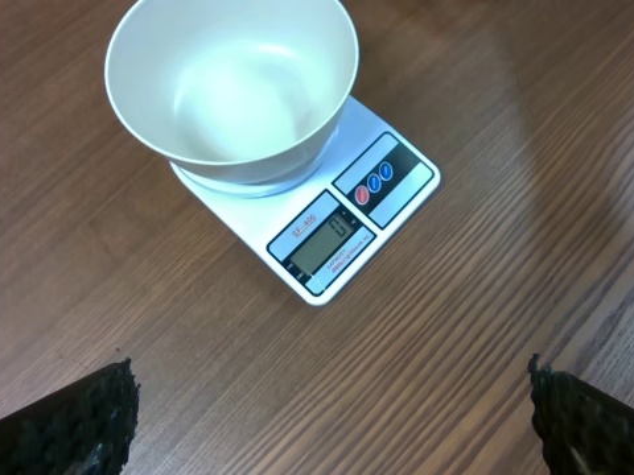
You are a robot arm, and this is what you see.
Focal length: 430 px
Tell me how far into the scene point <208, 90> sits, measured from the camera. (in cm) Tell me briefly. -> Point <208, 90> sits about 34.8 centimeters away.
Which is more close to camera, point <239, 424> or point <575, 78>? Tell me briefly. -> Point <239, 424> is the nearer one.
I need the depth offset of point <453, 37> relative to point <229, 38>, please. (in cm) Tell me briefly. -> The gap is 6.2 centimeters.
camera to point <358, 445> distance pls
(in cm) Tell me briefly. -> Its depth is about 29.9 centimeters.
